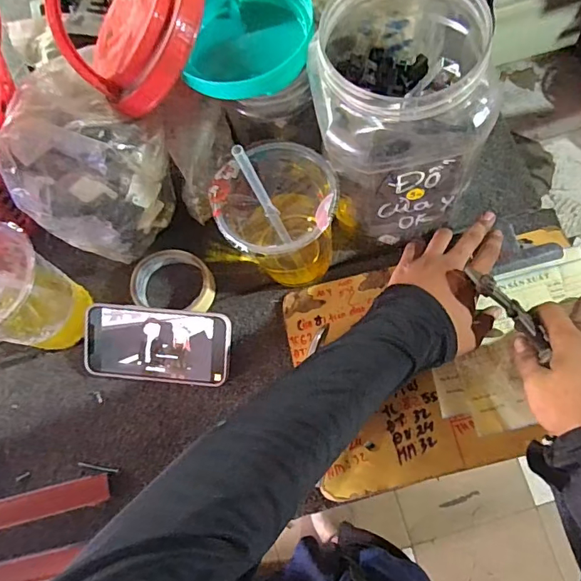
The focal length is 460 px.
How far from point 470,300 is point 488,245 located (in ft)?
0.243

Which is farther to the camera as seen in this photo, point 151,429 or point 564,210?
point 564,210

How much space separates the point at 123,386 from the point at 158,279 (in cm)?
13.0

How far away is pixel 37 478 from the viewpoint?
0.524m

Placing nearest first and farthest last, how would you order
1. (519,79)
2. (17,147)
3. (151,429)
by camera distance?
1. (17,147)
2. (151,429)
3. (519,79)

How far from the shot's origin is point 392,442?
0.460 meters

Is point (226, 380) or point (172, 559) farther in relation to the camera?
point (226, 380)

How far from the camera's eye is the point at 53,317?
0.531 m

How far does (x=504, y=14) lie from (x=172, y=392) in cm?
185.4

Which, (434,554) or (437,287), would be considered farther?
(434,554)

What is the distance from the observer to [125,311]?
0.542 m

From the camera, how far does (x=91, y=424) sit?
0.537m

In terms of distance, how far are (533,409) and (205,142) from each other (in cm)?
41.9

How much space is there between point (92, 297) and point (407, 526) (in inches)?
48.04

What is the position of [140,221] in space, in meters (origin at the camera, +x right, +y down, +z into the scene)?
(-0.154, -0.069, 0.519)

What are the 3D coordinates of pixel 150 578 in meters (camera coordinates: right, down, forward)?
(-0.072, 0.151, 0.240)

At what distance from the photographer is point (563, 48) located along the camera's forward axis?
1.765 m

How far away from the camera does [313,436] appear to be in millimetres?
316

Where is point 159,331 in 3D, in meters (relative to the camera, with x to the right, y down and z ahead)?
(-0.142, 0.049, 0.531)

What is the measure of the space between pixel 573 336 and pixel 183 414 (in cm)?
40.9

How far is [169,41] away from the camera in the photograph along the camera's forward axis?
43.4 cm

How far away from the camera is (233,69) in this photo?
47.2 cm

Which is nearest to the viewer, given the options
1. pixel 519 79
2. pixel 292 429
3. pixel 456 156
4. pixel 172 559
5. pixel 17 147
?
pixel 172 559
